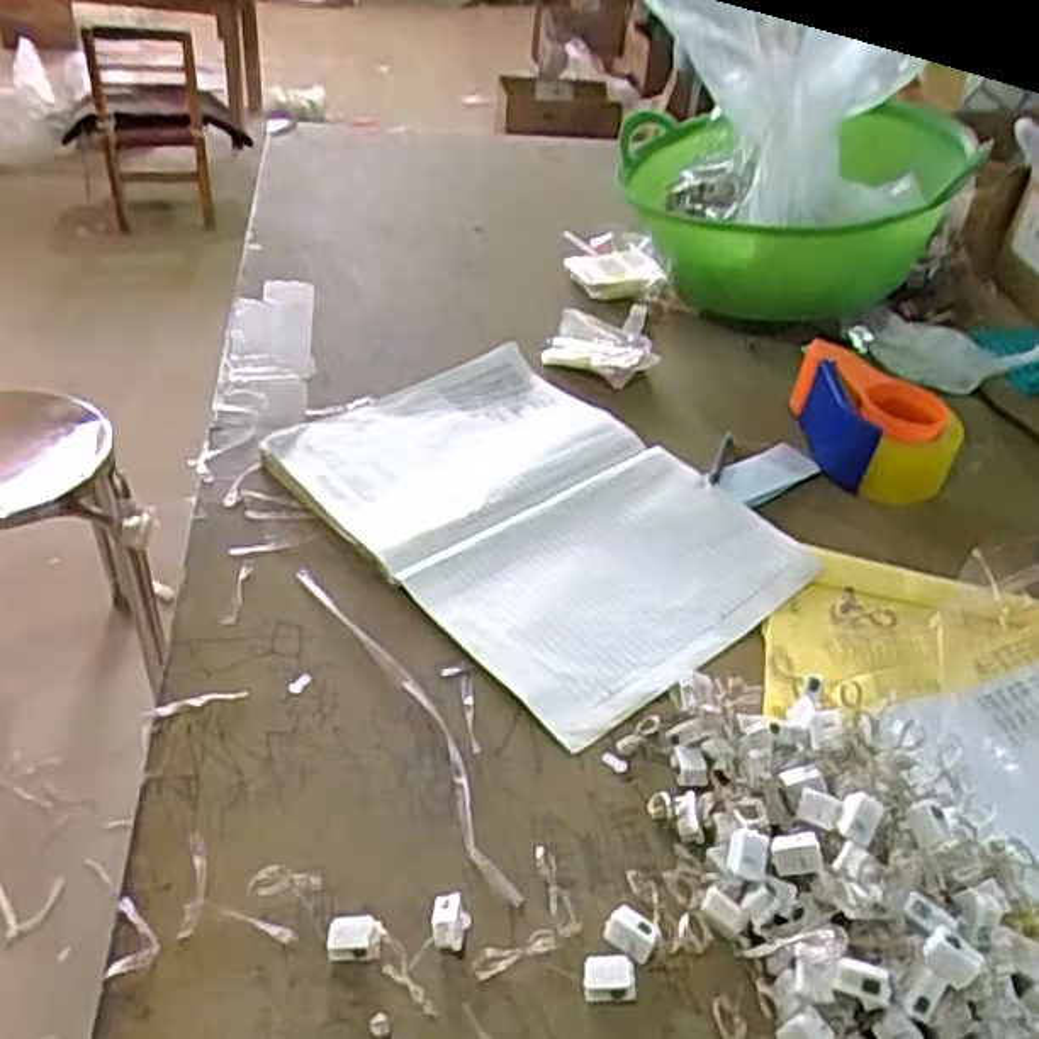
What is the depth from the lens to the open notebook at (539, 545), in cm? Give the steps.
Opposite edges: (264, 441), (817, 570)
True size parallel to the image plane ~ 47.5 cm
Size in pixels = sqrt((817 - 264)**2 + (570 - 441)**2) = 568 px
Focal length ~ 1010 px
Distance = focal length * true size / size in pixels = 1010 * 47.5 / 568 = 84.5 cm
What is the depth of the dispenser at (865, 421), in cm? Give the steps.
Opposite edges: (790, 391), (949, 472)
True size parallel to the image plane ~ 16.9 cm
Size in pixels = sqrt((949 - 790)**2 + (472 - 391)**2) = 178 px
Distance = focal length * true size / size in pixels = 1010 * 16.9 / 178 = 95.9 cm
